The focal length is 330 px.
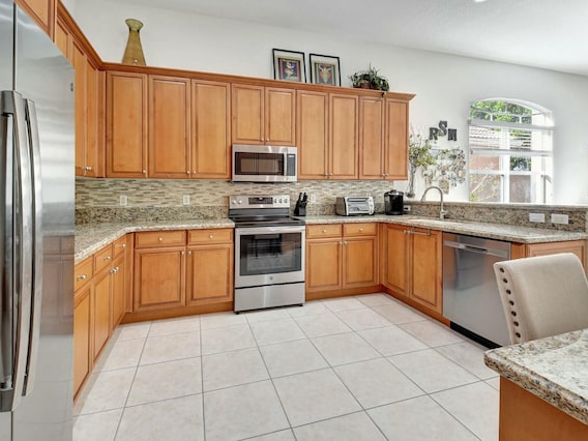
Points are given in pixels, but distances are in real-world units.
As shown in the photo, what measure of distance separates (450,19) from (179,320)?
449 cm

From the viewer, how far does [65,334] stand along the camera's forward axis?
1.26 m

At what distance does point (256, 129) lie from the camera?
3584 mm

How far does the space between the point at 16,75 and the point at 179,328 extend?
8.00 feet

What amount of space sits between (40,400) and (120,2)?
12.8ft

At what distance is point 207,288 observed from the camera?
3.20 m

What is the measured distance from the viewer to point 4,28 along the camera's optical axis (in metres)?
0.86

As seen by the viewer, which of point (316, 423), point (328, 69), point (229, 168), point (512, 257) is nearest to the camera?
point (316, 423)

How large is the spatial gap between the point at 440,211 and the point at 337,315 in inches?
65.7

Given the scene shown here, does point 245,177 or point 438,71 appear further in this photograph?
point 438,71

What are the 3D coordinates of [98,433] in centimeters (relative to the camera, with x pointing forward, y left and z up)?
(162, 98, -106)

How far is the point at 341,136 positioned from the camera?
3.92 metres

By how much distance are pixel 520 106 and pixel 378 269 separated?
13.4ft

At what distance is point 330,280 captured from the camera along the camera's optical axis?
3653mm

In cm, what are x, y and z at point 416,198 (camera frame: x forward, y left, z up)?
(469, -175, 32)

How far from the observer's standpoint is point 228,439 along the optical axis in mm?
1600

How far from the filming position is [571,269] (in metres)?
1.16

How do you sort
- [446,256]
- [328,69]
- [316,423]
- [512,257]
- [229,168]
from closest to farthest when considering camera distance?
[316,423], [512,257], [446,256], [229,168], [328,69]

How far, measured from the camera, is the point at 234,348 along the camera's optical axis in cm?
254

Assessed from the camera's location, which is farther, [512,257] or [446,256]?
[446,256]

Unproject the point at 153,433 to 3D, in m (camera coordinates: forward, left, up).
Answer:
(1.63, 0.71, -1.07)

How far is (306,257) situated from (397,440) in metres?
2.11

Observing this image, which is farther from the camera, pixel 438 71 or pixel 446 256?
pixel 438 71
